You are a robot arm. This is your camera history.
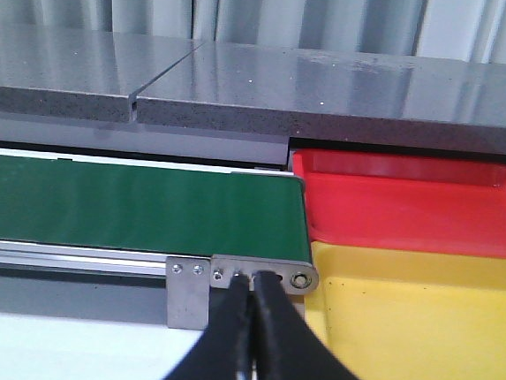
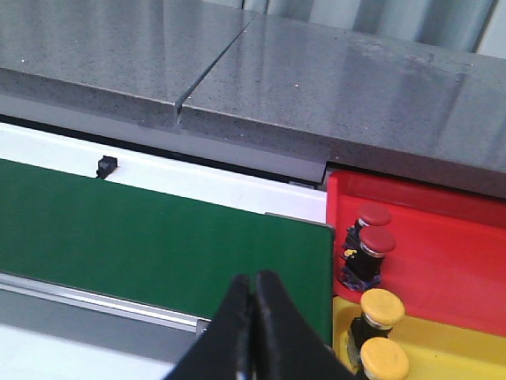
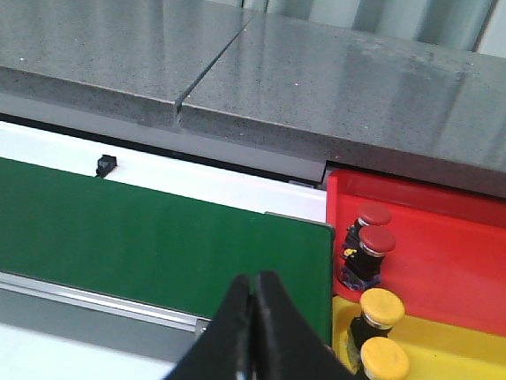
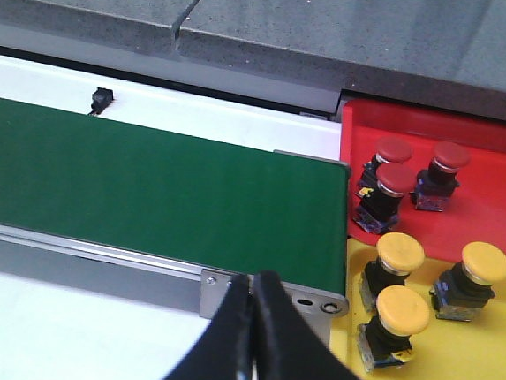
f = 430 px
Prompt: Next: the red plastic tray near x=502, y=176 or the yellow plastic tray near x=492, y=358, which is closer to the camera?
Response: yellow plastic tray

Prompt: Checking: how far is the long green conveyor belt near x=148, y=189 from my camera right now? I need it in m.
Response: 0.379

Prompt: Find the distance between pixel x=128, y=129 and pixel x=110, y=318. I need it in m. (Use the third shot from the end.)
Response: 0.325

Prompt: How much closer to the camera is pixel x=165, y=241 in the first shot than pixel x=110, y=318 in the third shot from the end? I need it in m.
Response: 0.087

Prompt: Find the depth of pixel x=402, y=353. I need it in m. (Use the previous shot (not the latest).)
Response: 0.338

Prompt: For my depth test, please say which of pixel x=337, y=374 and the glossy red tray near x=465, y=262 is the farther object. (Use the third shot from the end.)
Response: glossy red tray near x=465, y=262

